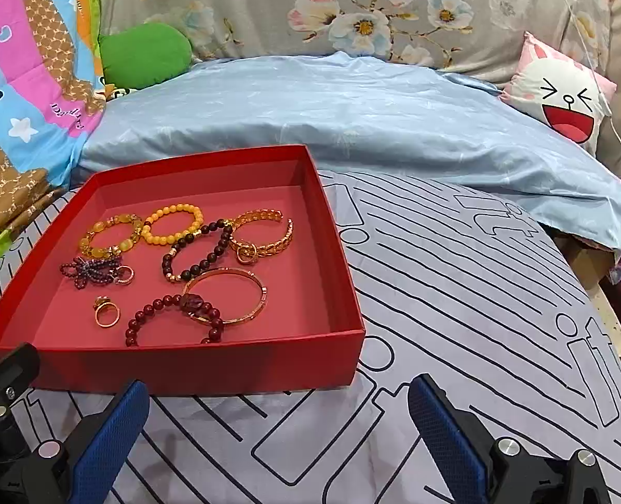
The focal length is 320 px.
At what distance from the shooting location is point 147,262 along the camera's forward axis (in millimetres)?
246

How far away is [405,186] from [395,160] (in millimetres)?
106

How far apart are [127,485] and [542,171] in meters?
0.632

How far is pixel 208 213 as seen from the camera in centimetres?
30.3

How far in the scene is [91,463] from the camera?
5.2 cm

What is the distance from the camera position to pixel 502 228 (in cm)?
30.1

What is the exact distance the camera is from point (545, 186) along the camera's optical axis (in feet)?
1.406

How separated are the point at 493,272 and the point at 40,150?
2.162 feet

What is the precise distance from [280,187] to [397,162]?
0.649ft

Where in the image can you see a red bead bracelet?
(174, 319)

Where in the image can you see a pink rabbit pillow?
(563, 99)

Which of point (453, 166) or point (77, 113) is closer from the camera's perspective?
point (453, 166)

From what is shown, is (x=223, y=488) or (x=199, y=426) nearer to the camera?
(x=223, y=488)

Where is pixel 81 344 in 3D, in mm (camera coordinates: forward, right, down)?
(178, -162, 61)

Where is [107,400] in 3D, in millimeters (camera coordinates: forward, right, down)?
(149, -121, 87)

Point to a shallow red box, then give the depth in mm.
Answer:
[194, 363], 134 mm

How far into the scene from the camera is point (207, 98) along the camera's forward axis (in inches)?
22.79

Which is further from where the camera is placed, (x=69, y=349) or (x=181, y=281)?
(x=181, y=281)

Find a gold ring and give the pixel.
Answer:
(106, 311)

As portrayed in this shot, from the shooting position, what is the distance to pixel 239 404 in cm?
15.5

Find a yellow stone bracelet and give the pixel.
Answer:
(111, 241)

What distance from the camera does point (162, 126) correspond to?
1.454 ft

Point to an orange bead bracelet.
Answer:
[174,226]
